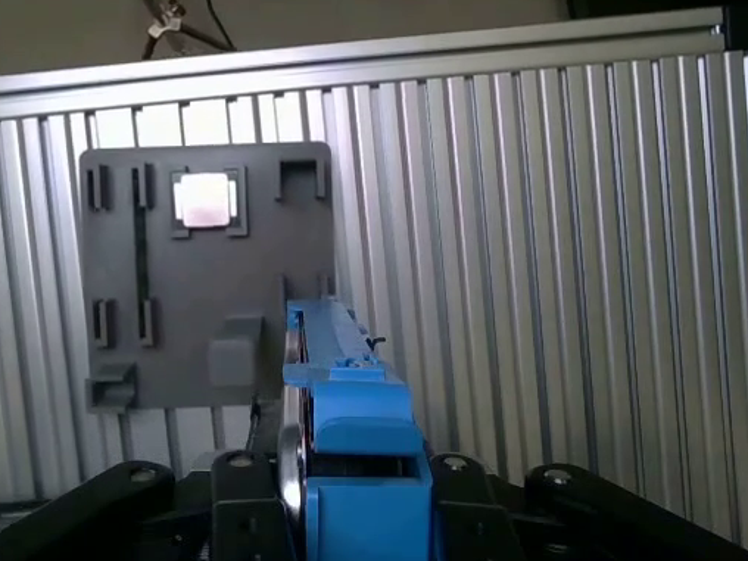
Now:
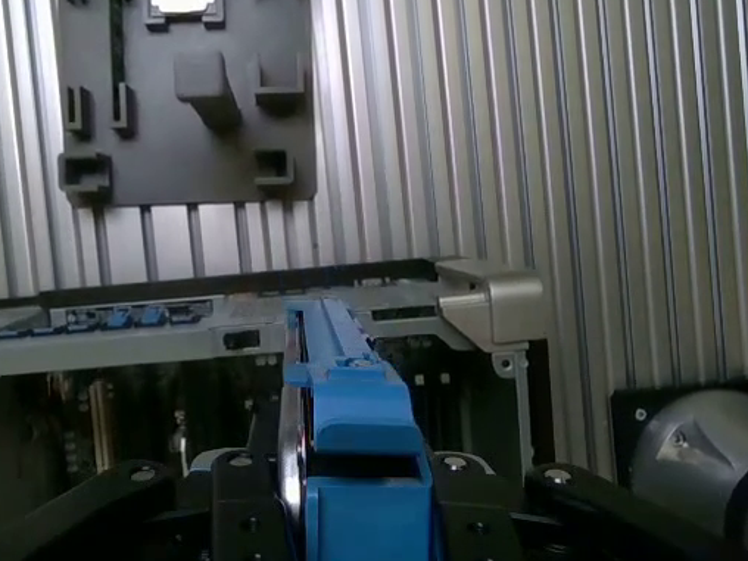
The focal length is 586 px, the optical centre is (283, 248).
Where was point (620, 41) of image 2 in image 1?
[641, 240]
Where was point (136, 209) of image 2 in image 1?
[160, 411]
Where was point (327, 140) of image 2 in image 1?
hidden
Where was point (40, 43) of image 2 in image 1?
[64, 251]
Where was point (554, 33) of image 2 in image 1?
[575, 233]
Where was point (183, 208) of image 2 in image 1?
[206, 409]
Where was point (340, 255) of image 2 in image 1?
hidden
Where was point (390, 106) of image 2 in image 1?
[413, 310]
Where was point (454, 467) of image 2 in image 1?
on the gripper
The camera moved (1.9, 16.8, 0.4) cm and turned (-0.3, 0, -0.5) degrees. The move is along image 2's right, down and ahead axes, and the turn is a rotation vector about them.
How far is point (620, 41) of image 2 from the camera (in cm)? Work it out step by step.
Same point in image 1: (641, 240)
Lens distortion: small
Corrected for the turn = (641, 240) rotated by (0.3, 0, 0.5) degrees = (641, 240)
Disparity in y = 240 - 41 = 199 px
Pixels from centre = 240 - 248 = -8 px
Depth = (focal length × move down - pixels from centre × move ahead) / disparity = (586 × 16.8 - (-8) × 0.4) / 199 = (9844.8 - (-3.2)) / 199 = 9848 / 199 = 49.5 cm
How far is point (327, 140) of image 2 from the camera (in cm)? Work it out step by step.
Same point in image 1: hidden, so can't triangulate
Depth ≈ 48.3 cm
